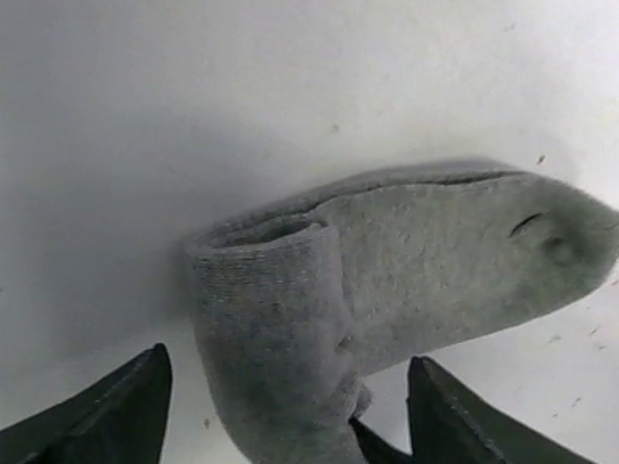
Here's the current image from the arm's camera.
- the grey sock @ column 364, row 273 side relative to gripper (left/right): right
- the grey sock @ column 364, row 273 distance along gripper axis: 4.3 cm
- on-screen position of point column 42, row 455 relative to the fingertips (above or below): below
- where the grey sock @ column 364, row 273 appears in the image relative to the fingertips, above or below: above
